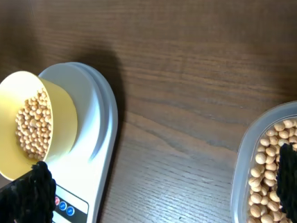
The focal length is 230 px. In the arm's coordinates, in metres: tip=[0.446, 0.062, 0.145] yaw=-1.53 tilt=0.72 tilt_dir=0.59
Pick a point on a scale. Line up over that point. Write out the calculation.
Scale: at (104, 119)
Spot straight below the gripper: (219, 153)
Error right in the image ≈ -0.124 m
Error up in the image ≈ 0.035 m
Image right, in the arm's axes = (cos(yaw), sin(yaw)) = (cos(-1.53), sin(-1.53)) = (0.041, -0.999)
Image up, in the arm's axes = (-sin(yaw), cos(yaw)) = (0.999, 0.041)
Move = error right × image right + error up × image up = -0.124 × (0.041, -0.999) + 0.035 × (0.999, 0.041) = (0.030, 0.125) m
Goal = tip + move = (0.446, 0.062) + (0.030, 0.125) = (0.476, 0.187) m
Distance to move = √(0.030² + 0.125²) = 0.129 m
Already lined up (within 0.02 m)? 0.129 ≥ 0.02, so no
